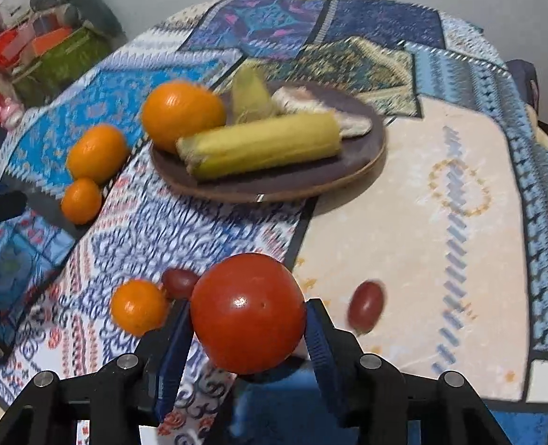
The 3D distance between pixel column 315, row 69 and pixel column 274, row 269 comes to 0.29 m.
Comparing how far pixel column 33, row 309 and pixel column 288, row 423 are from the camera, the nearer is pixel column 288, row 423.
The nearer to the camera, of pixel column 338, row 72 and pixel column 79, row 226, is pixel column 79, row 226.
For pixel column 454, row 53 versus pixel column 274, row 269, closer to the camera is pixel column 274, row 269.
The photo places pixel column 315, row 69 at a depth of 0.32 m.
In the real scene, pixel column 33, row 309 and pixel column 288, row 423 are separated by 0.20 m, point to point.
